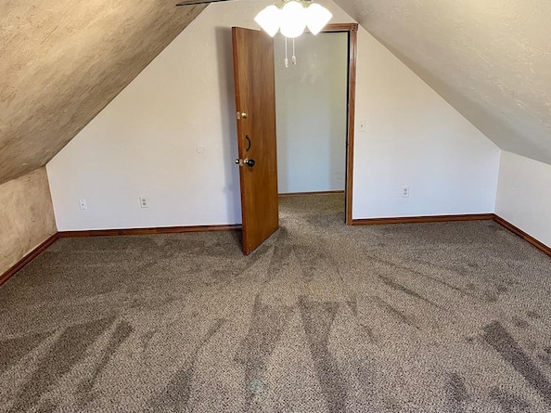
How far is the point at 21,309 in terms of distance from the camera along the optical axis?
9.40 ft

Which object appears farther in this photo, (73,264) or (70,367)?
(73,264)

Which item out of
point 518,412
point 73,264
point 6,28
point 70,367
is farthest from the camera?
point 73,264

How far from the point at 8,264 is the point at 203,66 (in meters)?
2.32

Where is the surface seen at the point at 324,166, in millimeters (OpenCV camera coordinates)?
(626, -513, 5415)

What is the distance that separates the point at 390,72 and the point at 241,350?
2.89 meters

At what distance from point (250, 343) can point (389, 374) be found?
774 mm

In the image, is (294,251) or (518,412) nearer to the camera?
(518,412)

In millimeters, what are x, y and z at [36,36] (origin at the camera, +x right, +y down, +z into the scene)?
(-1038, -738, 1826)

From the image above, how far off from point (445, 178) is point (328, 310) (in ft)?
7.41

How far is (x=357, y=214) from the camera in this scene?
14.2 feet

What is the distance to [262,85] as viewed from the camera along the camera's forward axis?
144 inches

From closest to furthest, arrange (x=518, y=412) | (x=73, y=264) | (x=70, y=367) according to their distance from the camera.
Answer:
(x=518, y=412) → (x=70, y=367) → (x=73, y=264)

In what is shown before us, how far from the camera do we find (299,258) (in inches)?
139

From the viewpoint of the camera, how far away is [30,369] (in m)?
2.24

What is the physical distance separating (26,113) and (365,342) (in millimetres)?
2408

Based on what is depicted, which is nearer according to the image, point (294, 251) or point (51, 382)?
point (51, 382)

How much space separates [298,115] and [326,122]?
0.38m

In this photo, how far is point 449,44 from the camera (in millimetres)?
2678

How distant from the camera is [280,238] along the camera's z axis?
157 inches

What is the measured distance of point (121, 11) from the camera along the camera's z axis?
7.61 ft

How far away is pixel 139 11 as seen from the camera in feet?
8.26

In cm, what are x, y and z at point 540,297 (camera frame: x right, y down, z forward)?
(179, 61, 285)
